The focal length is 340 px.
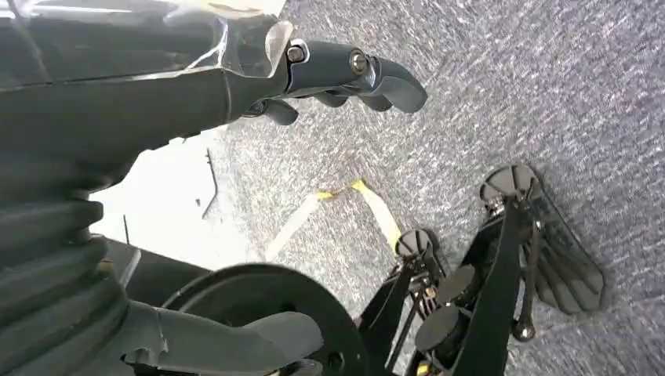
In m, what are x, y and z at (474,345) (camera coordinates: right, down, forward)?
(0.126, 0.143, 0.306)

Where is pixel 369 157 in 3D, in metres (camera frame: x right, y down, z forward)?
(0.083, -0.085, 0.880)

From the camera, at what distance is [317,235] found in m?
1.088

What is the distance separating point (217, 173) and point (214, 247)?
424mm

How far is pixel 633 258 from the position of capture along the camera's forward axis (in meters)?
0.465

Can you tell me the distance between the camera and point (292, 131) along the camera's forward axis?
1149 millimetres

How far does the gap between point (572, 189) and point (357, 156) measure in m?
0.512

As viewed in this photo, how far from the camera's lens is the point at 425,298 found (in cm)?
70.5

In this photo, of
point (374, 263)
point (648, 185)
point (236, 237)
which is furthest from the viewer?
point (236, 237)

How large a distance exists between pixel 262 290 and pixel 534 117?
56.4 cm

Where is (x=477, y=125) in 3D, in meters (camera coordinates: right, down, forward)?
(0.268, -0.123, 0.644)

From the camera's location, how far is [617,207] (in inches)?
18.70

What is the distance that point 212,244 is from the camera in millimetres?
1849

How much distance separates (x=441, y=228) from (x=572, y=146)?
0.291 m

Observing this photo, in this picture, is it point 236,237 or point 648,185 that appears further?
point 236,237

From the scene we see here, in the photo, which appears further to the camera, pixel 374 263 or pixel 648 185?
pixel 374 263

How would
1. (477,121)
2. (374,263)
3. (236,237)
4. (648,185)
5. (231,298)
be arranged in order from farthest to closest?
(236,237)
(374,263)
(477,121)
(648,185)
(231,298)

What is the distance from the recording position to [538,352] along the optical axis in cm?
57.1

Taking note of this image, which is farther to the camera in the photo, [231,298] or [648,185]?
[648,185]

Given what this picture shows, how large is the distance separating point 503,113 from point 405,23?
0.319 metres

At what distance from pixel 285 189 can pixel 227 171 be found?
53.4 centimetres

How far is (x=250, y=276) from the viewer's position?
169mm

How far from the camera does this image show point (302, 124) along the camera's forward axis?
1108mm
